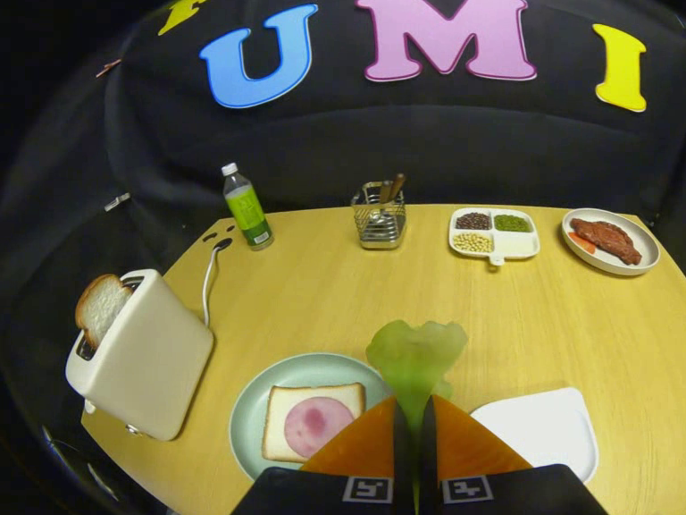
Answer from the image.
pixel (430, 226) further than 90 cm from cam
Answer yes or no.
no
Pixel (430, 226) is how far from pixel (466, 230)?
9.2 cm
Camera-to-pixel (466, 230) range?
49.4 cm
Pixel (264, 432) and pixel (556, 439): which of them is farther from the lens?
pixel (264, 432)
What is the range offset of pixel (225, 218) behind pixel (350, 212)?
21.3 cm
